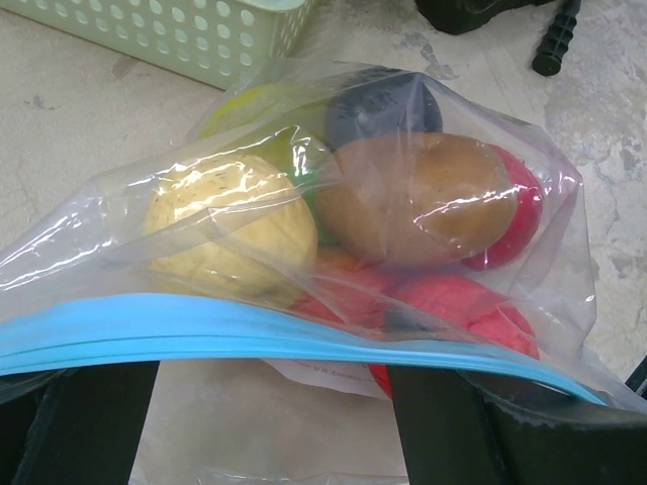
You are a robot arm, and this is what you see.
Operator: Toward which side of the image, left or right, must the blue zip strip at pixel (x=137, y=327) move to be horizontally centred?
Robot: Right
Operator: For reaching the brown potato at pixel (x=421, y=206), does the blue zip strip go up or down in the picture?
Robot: Up
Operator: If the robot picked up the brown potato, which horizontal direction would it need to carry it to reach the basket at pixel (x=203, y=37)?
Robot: Left
